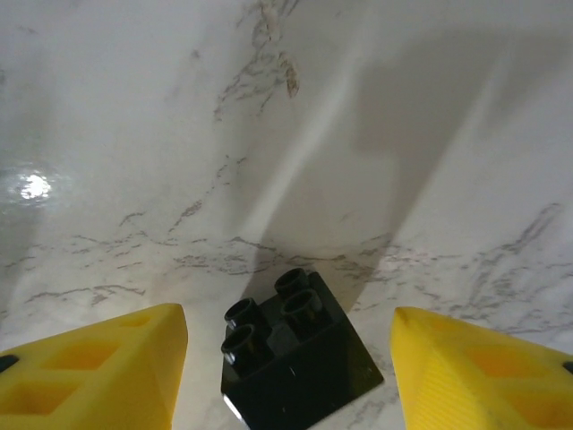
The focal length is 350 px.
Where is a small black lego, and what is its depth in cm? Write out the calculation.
Location: (297, 363)
Edge pixels: (223, 395), (347, 319)
Span in pixels = sqrt((347 - 223)^2 + (395 - 319)^2) = 145 px
Actual span ≈ 3.1 cm
Depth = focal length * actual span / span in pixels = 350 * 3.1 / 145 = 7.5 cm
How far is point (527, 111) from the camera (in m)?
0.105
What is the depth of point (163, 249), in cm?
9.8
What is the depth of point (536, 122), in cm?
10.6
